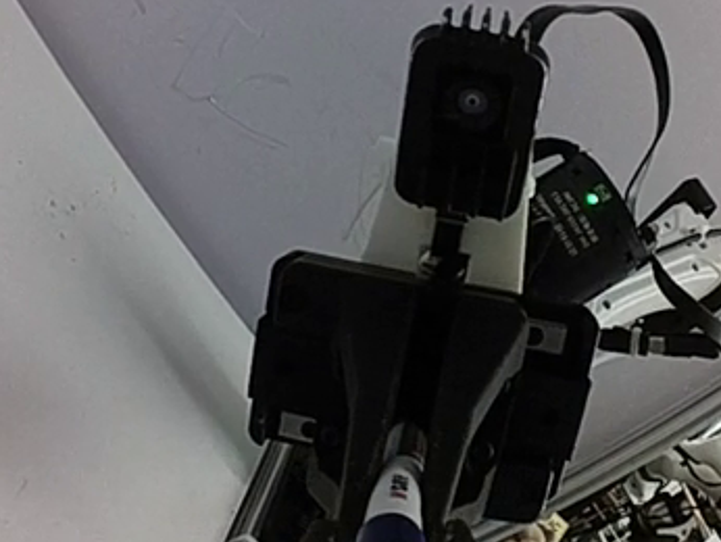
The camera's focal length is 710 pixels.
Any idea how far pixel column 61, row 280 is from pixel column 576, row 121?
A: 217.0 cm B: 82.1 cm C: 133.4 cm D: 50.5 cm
D: 50.5 cm
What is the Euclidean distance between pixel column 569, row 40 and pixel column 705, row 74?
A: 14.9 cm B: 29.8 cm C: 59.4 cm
A: 14.9 cm
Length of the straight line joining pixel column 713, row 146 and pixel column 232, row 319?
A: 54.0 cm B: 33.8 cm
A: 54.0 cm
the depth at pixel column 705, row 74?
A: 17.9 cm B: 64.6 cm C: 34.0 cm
B: 64.6 cm
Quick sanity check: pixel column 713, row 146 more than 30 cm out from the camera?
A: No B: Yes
B: Yes
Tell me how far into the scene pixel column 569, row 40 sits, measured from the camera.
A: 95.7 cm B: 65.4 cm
B: 65.4 cm
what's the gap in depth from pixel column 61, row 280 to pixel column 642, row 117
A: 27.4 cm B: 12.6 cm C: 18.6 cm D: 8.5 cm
B: 12.6 cm
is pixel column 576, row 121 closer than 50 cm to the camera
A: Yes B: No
B: No
